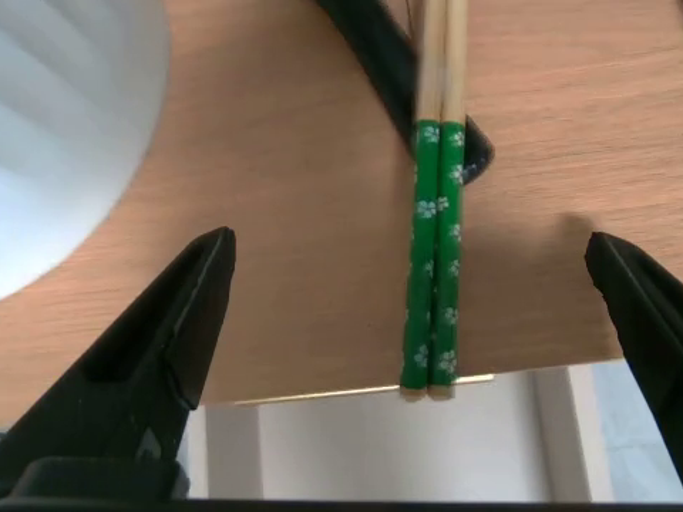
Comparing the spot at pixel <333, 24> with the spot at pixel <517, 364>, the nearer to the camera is the spot at pixel <517, 364>.
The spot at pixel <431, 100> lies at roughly 6.1 in from the camera.
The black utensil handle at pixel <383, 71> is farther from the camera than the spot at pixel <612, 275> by 1.9 in.
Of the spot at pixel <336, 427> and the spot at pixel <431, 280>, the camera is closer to the spot at pixel <431, 280>.
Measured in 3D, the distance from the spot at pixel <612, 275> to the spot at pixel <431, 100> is 3.2 in.
